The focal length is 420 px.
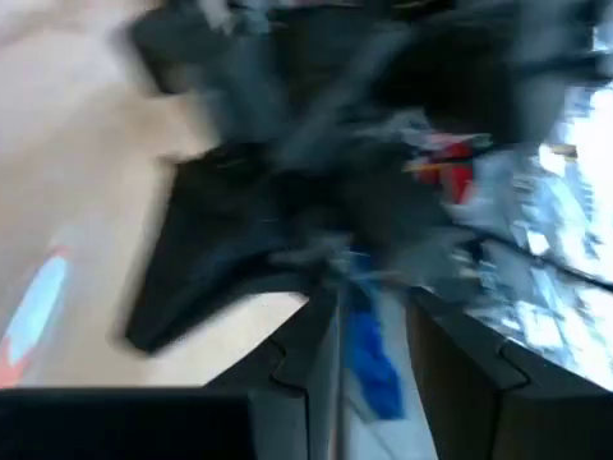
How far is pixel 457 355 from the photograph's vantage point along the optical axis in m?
0.070

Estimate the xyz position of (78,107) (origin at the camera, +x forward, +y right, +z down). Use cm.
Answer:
(27.5, -14.6, -7.9)

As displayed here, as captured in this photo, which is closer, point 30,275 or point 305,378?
point 305,378

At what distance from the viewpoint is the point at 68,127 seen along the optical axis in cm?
26.3

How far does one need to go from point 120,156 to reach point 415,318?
0.877 ft

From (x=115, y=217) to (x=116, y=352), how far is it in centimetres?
8.6

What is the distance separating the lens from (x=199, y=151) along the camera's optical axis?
0.399 meters

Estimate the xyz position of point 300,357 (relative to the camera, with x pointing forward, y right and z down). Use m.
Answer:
(0.067, -0.001, 0.021)

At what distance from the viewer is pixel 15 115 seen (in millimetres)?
232

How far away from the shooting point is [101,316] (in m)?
0.245

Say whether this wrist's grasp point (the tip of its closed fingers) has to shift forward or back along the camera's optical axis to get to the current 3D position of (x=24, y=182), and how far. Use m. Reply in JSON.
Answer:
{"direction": "forward", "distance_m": 0.117}

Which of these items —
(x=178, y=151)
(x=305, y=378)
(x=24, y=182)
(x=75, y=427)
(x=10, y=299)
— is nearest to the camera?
(x=75, y=427)

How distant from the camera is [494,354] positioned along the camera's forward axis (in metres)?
0.067

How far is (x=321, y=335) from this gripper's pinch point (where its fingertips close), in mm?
36

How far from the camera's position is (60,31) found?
0.280 m

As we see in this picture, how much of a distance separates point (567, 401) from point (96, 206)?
27.5 centimetres

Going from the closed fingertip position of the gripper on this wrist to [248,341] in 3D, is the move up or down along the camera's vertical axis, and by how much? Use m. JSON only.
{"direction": "down", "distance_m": 0.083}

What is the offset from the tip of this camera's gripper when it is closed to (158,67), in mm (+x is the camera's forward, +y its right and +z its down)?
(36, -67, -75)

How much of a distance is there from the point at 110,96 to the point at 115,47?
0.163ft

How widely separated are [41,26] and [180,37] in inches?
7.80

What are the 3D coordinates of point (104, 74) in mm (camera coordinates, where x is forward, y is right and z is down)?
(307, -145, -112)

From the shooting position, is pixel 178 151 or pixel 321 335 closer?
pixel 321 335

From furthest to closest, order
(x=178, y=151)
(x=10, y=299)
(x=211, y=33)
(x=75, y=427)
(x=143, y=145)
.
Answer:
(x=178, y=151) → (x=143, y=145) → (x=10, y=299) → (x=211, y=33) → (x=75, y=427)

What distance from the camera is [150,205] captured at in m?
0.312

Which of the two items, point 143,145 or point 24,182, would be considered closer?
point 24,182

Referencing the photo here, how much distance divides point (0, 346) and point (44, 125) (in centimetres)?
12.6

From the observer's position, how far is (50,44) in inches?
10.60
